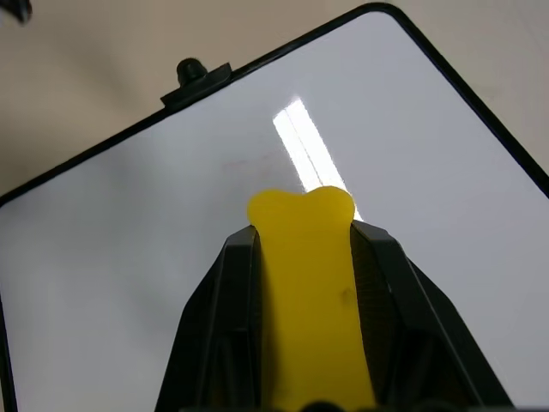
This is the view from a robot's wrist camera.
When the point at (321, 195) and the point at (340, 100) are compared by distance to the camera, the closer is the point at (321, 195).
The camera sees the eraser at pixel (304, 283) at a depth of nine centimetres.
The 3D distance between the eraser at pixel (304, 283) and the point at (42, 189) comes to twelve centimetres.
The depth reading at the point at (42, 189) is fourteen centimetres.
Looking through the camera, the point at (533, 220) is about eleven centimetres away.
